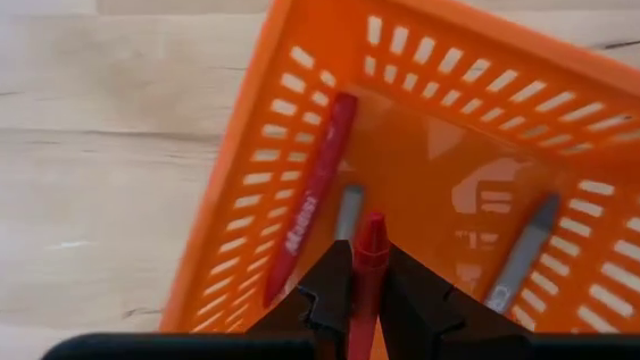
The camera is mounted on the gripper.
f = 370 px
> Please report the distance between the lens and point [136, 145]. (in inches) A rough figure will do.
It's about 6 inches away.
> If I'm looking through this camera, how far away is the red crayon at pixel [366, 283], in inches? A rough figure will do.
4 inches from the camera.
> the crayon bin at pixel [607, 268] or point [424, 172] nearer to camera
That would be the crayon bin at pixel [607, 268].
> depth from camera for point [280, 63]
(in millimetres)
Point [280, 63] sits about 89 millimetres away.
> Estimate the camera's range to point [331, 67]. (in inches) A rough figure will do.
Somewhere near 5 inches.
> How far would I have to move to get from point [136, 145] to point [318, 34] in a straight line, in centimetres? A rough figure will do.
10 centimetres
